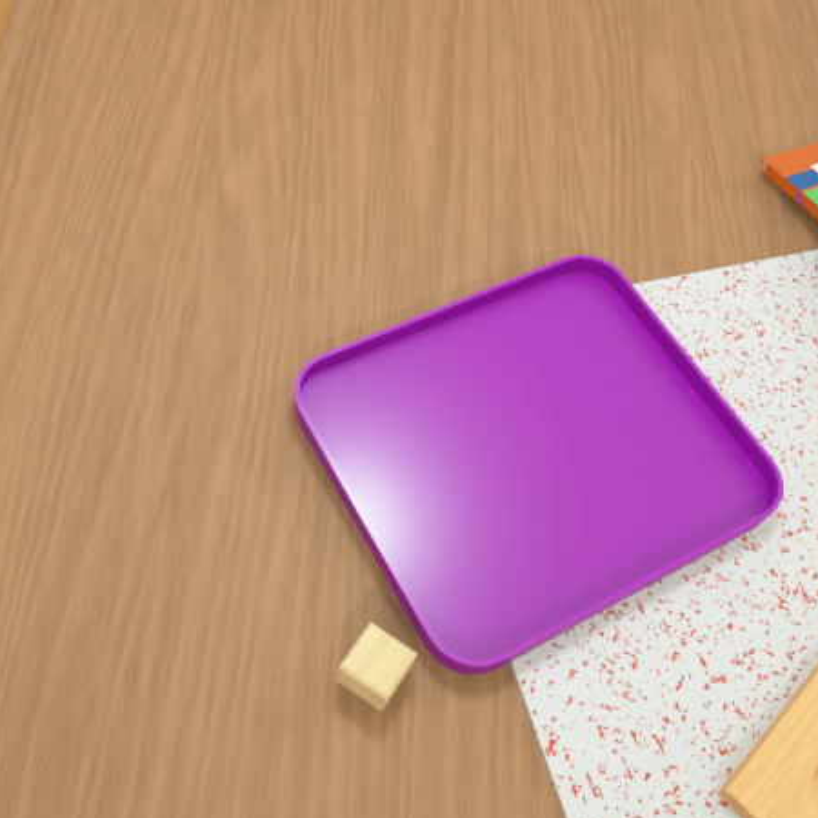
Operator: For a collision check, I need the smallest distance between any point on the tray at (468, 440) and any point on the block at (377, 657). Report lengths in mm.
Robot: about 8 millimetres
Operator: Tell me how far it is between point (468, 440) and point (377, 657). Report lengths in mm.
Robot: about 101 millimetres
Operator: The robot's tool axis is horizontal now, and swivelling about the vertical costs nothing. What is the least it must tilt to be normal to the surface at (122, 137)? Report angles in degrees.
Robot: about 90 degrees
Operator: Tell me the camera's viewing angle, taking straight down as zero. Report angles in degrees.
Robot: about 31 degrees
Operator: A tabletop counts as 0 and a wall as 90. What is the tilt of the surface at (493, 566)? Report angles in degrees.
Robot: about 0 degrees
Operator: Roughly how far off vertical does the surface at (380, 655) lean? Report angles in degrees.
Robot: about 90 degrees
